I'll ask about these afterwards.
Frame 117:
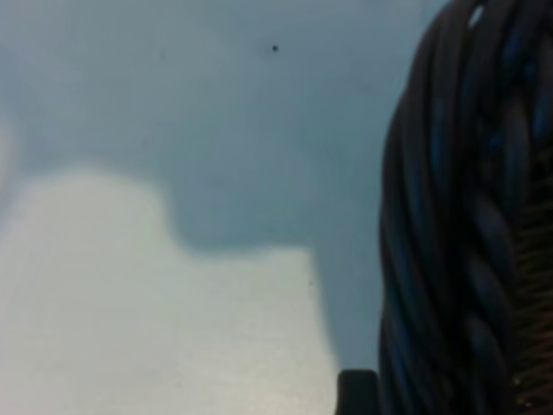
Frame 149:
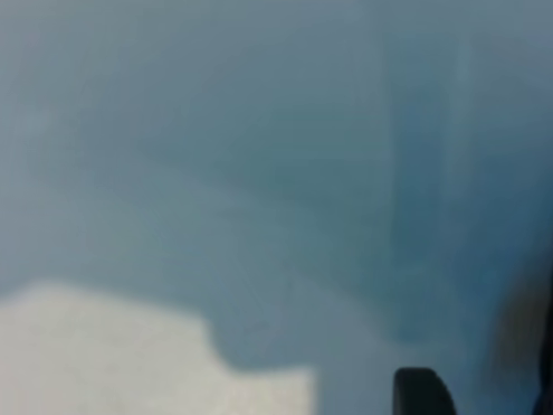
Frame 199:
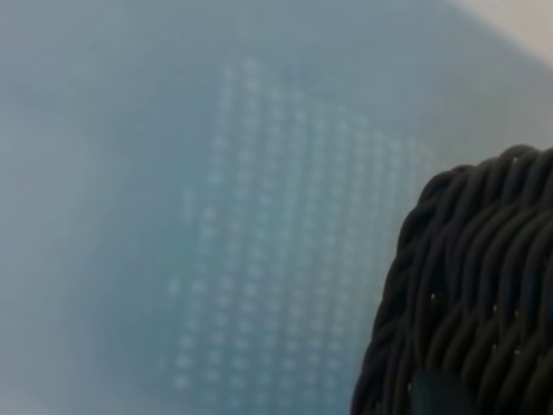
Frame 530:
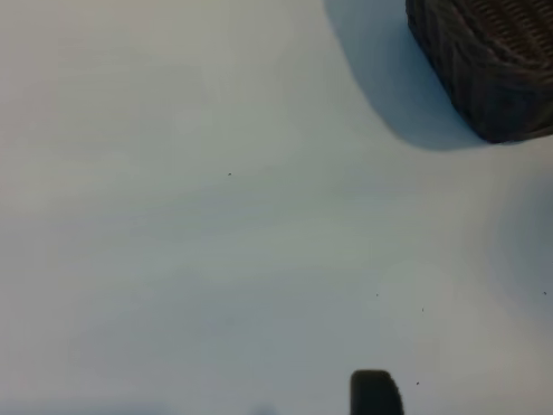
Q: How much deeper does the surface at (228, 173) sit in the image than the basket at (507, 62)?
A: 83 mm
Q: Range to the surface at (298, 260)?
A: 373 mm
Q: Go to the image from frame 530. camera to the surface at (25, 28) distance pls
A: 485 mm
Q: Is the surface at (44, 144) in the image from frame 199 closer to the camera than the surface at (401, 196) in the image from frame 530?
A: yes
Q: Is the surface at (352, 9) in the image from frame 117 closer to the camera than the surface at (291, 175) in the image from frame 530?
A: yes
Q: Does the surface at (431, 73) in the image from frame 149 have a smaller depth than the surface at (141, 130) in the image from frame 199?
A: yes
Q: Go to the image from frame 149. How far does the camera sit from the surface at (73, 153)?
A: 124 mm
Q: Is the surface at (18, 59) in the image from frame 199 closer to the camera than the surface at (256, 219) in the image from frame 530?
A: yes
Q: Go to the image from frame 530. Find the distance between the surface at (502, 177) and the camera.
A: 409 mm
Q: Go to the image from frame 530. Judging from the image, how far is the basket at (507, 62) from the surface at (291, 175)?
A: 157 mm
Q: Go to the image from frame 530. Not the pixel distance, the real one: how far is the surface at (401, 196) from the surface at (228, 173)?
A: 122 mm
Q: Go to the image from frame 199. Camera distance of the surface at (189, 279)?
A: 216 mm
